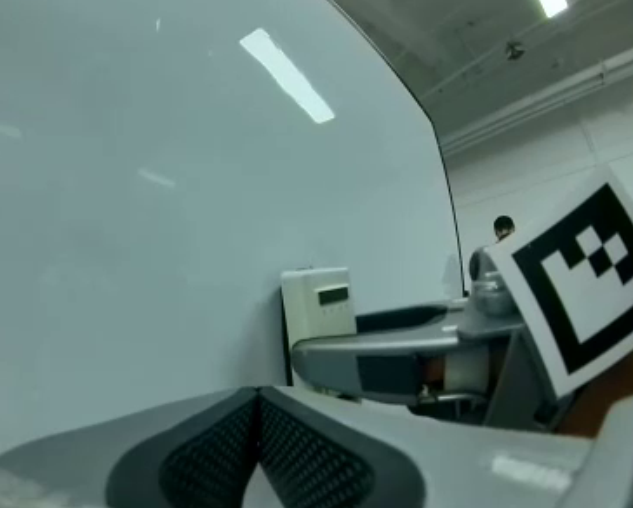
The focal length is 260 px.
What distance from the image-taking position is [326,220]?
0.263 metres

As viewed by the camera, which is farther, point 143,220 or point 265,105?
point 265,105

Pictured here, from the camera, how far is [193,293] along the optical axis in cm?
14.7

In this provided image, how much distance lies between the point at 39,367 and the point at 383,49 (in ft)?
11.086

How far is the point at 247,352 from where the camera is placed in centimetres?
17.3

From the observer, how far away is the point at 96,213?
106mm

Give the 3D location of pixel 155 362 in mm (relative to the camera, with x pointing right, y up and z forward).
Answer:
(-87, -63, 122)

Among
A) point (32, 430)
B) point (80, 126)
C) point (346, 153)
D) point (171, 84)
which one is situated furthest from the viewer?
point (346, 153)

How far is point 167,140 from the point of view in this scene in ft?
0.476

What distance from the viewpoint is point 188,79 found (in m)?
0.164

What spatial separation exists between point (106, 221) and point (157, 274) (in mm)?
41

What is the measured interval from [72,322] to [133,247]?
52mm

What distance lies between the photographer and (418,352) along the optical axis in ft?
0.428

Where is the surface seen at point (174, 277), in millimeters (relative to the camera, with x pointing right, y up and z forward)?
(-82, -14, 138)

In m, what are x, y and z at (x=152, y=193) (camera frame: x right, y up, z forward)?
(-0.096, 0.037, 0.133)

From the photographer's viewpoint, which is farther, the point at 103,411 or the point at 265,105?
the point at 265,105

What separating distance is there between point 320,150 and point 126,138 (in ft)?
0.651

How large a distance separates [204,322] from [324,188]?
0.180 m

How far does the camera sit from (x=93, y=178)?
0.106 m

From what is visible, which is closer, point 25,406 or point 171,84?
point 25,406

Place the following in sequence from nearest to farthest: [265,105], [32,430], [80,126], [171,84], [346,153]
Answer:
[32,430]
[80,126]
[171,84]
[265,105]
[346,153]

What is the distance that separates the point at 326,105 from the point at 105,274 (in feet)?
1.001

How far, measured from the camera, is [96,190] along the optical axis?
107 mm
